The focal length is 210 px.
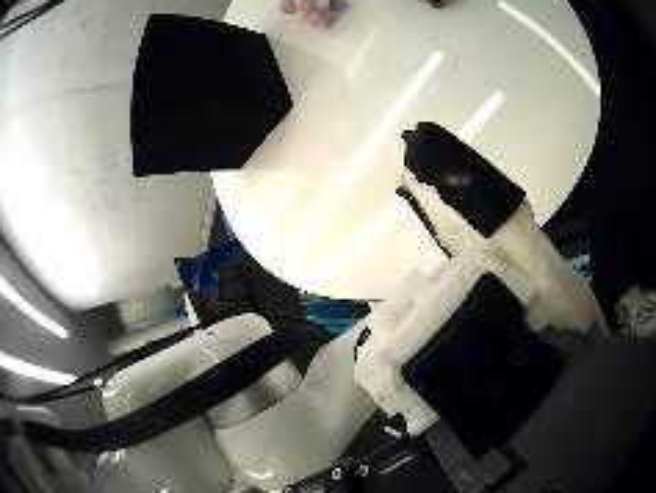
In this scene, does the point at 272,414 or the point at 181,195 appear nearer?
the point at 272,414

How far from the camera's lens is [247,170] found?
0.526 m

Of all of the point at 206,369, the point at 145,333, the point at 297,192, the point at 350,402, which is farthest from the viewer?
the point at 145,333

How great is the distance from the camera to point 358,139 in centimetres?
29.0

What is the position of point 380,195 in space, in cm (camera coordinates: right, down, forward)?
(7.5, -7.2, 28.9)

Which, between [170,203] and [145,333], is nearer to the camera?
[170,203]

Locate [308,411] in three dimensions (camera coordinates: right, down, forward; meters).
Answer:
(-0.014, 0.156, 0.163)

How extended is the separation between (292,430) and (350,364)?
0.090m

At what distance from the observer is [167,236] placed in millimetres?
2779

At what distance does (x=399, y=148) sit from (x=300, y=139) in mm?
205

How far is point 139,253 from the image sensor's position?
2578mm

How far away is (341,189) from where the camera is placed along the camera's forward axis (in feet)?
1.092

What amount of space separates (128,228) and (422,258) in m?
3.443

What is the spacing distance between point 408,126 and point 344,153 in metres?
0.109

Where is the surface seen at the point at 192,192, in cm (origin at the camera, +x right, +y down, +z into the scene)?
(-190.0, -78.0, 250.7)

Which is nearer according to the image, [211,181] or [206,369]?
[206,369]

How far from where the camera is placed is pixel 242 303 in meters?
2.583

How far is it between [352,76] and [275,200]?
302 millimetres

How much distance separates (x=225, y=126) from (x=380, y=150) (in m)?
0.295

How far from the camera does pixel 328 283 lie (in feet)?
1.304

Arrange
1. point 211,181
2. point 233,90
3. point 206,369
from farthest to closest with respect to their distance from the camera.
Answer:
point 211,181 > point 233,90 > point 206,369

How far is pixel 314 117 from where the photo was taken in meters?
0.336

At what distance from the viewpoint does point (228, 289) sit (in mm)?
2554
